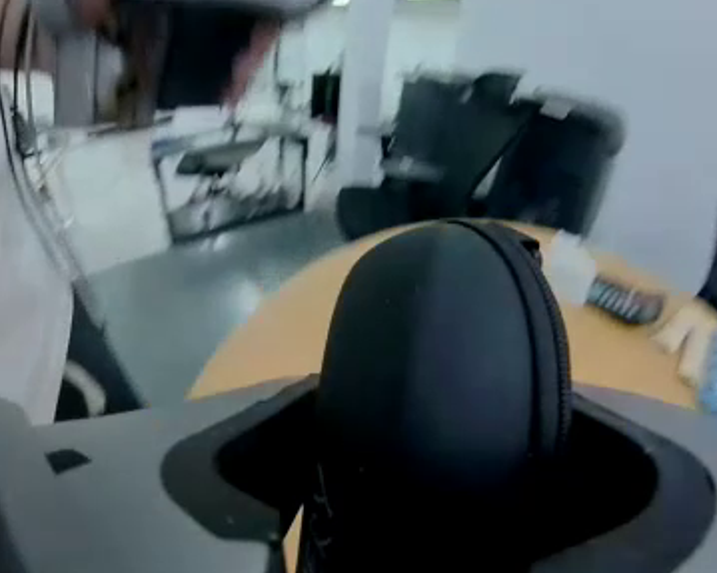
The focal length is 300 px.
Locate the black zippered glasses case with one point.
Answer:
(442, 434)

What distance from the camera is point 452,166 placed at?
1.188 meters

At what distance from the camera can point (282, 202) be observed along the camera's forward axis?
226.8cm

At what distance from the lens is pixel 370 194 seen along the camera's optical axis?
4.440ft

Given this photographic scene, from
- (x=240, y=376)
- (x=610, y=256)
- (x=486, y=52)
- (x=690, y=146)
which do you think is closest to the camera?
(x=240, y=376)

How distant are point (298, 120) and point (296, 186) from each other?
1.788 ft

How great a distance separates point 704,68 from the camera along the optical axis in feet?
1.879

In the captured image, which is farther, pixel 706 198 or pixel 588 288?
pixel 706 198

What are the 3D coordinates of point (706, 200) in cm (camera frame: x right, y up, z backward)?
(174.8, 36.0, -85.4)

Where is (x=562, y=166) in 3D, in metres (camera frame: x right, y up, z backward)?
(0.918, 0.532, -1.091)

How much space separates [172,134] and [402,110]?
63.06 inches

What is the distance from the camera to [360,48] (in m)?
1.512

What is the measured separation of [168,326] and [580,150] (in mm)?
2175

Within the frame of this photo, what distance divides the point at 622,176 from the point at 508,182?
2.276ft

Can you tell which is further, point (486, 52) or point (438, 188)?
point (486, 52)

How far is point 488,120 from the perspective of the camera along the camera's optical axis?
3.423 ft

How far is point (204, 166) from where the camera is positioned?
1.968 meters

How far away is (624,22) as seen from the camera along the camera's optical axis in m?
0.766
